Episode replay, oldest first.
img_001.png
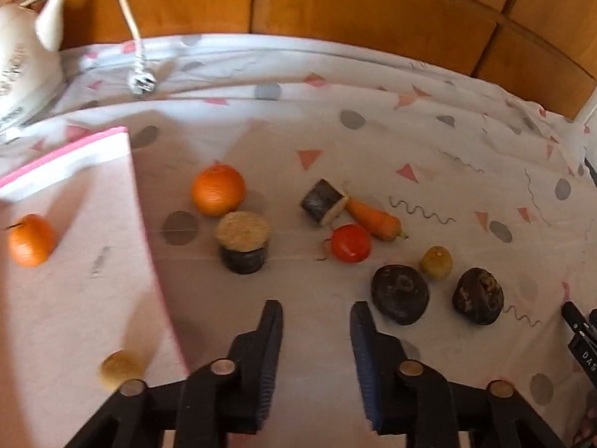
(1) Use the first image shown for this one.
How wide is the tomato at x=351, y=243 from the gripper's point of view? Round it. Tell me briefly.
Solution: Around 3 cm, I'd say.
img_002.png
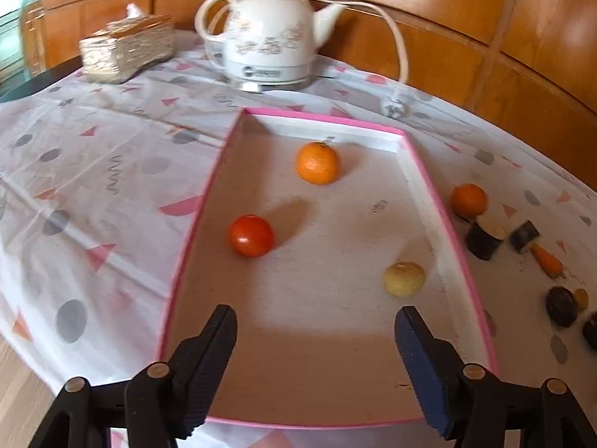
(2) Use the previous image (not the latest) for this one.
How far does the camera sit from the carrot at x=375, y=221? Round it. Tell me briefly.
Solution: It's 23 cm away.
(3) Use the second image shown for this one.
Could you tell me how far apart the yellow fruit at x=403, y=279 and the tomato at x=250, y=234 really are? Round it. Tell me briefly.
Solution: Around 10 cm, point to point.
